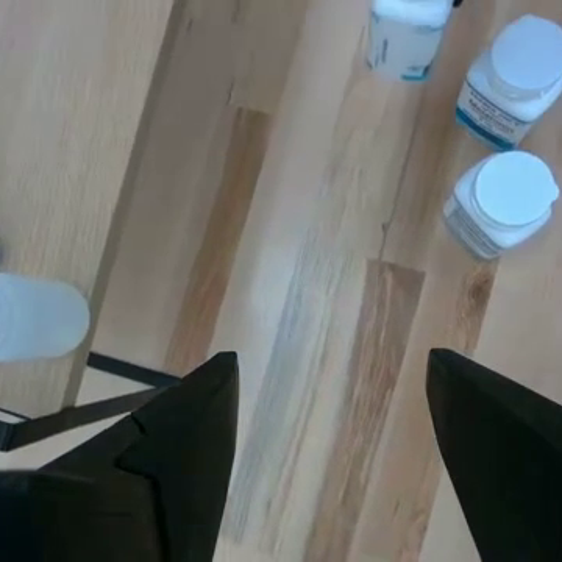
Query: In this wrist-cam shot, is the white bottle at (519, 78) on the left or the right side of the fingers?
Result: right
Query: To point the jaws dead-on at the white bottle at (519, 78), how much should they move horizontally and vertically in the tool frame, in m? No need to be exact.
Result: 0.11 meters right, 0.07 meters up
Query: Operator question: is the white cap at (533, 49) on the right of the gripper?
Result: yes
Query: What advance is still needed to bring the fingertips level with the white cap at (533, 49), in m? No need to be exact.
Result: 0.19 meters
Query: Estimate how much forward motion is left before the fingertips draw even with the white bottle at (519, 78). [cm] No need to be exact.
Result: 19 centimeters
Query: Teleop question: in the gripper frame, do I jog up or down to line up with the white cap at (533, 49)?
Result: up
